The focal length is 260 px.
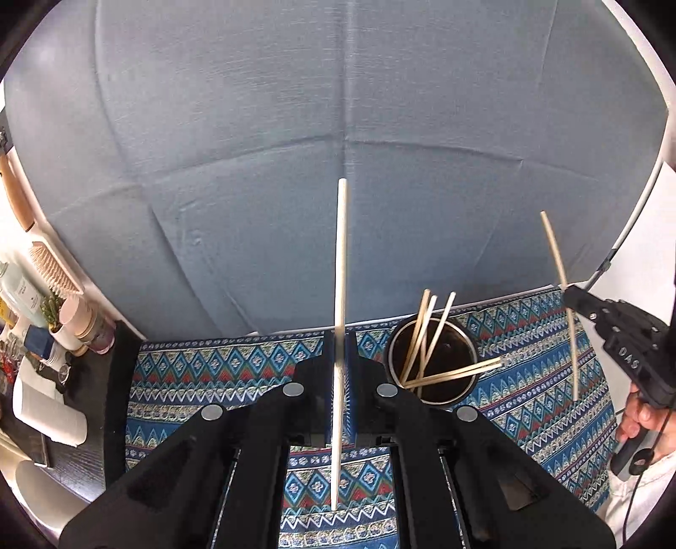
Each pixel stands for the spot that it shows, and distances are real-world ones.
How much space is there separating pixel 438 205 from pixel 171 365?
1.591ft

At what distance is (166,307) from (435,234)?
0.399 metres

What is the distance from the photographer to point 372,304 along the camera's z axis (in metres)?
0.404

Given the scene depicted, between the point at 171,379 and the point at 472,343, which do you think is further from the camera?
the point at 171,379

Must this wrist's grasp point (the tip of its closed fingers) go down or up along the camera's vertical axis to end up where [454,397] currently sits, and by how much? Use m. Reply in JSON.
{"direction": "down", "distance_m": 0.088}

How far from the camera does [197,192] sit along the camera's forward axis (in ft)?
0.701

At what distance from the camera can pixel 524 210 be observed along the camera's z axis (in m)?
0.289

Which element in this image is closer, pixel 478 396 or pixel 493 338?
pixel 478 396

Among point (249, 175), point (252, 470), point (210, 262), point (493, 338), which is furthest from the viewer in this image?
point (493, 338)

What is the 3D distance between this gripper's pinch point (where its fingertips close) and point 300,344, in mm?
303

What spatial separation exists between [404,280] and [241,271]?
0.220 m

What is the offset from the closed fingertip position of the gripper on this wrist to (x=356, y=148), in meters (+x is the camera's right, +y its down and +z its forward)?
(0.018, -0.145, 0.077)

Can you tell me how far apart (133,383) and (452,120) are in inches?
23.78

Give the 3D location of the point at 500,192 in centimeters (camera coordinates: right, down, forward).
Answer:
(19.9, -10.1, 26.0)

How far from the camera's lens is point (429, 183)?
24.4 centimetres

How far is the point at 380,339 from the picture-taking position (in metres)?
0.429

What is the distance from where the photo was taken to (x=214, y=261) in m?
0.285

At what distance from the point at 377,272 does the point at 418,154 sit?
16.7 centimetres

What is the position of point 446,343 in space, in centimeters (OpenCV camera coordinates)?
(13.1, 8.2, 28.5)

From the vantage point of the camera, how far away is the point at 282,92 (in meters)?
0.162

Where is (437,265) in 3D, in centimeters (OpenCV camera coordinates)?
(14.2, -1.4, 34.9)

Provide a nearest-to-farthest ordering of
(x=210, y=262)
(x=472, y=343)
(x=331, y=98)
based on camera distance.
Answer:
1. (x=331, y=98)
2. (x=472, y=343)
3. (x=210, y=262)

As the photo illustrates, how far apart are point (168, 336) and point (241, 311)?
0.184m

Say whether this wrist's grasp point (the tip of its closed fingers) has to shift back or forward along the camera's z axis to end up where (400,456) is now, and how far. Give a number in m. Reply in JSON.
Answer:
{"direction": "back", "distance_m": 0.078}

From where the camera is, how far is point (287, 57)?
0.141m

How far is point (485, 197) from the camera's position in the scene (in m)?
0.266
